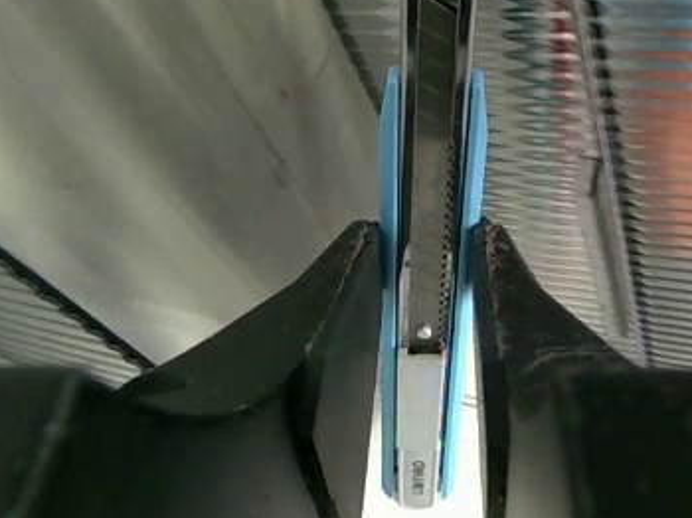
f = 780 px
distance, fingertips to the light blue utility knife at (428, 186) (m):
0.025
